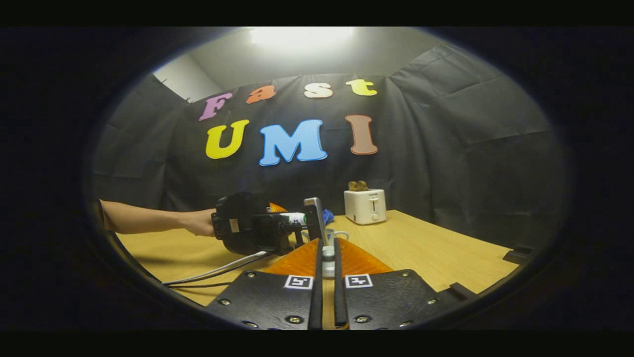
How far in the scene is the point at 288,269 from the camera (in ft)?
0.282

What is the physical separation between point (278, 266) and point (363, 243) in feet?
1.085

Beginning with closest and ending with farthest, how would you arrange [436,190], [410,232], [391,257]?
[391,257] → [410,232] → [436,190]

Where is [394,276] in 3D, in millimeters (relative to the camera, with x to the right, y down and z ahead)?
(44, 56, 62)

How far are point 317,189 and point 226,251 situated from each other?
53.5 cm

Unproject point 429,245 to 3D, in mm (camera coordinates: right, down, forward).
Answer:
(275, 154, 258)

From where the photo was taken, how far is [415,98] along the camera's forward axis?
61.5 centimetres

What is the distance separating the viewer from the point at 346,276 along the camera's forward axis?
7.1 cm

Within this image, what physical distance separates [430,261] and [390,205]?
1.886ft

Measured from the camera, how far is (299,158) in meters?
0.742

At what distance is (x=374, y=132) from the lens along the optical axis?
0.726m

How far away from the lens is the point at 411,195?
681mm

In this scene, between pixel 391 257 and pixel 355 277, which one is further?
pixel 391 257

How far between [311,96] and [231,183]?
0.759 m

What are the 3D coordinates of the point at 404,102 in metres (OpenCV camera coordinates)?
(0.557, -0.636, 0.640)

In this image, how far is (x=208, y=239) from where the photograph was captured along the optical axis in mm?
411

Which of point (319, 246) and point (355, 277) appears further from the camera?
point (319, 246)

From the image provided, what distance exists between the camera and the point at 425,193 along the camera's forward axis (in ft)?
2.117

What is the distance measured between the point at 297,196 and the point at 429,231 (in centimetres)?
61.6

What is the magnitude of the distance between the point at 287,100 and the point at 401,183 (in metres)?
0.870

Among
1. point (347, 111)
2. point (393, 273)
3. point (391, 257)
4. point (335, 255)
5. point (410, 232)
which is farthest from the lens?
point (347, 111)

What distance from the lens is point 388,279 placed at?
6.1 cm

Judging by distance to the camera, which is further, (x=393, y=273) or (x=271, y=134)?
(x=271, y=134)
